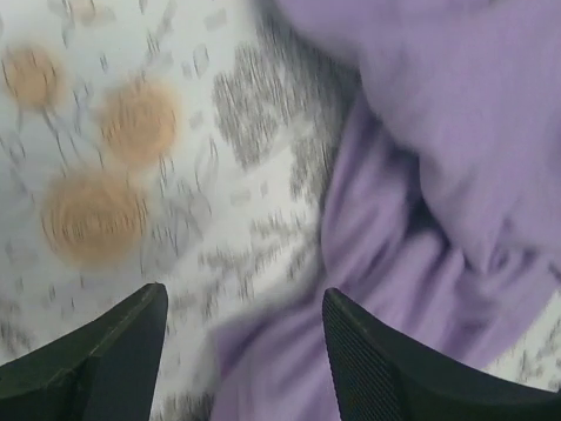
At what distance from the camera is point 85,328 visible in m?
0.100

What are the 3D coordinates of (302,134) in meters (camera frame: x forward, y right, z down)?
(0.199, 0.009, -0.032)

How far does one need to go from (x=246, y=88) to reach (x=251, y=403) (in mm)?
142

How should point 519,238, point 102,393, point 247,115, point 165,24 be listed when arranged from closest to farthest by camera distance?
point 102,393, point 165,24, point 247,115, point 519,238

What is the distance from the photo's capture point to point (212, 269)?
0.662ft

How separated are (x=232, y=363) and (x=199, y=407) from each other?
0.030 metres

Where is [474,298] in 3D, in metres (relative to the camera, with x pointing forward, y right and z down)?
(0.227, 0.093, 0.042)

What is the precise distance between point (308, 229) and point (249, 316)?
0.164 feet

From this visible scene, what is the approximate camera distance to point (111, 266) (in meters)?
0.183

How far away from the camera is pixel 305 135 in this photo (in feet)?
0.655

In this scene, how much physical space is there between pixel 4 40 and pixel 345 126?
13.1 cm

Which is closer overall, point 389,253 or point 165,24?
point 165,24

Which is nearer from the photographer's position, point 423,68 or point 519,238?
point 423,68

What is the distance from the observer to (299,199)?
0.684ft

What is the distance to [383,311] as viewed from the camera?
214 mm

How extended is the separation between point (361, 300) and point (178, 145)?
0.348 ft

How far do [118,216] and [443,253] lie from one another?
0.476ft

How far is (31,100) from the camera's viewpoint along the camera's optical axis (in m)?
0.154

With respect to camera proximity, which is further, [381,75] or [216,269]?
[216,269]

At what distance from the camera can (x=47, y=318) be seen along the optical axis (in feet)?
0.586

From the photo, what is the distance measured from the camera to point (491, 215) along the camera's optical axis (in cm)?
19.5

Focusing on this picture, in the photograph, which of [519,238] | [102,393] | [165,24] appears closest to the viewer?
[102,393]

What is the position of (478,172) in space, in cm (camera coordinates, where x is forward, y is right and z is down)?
(18.4, 7.6, -1.4)
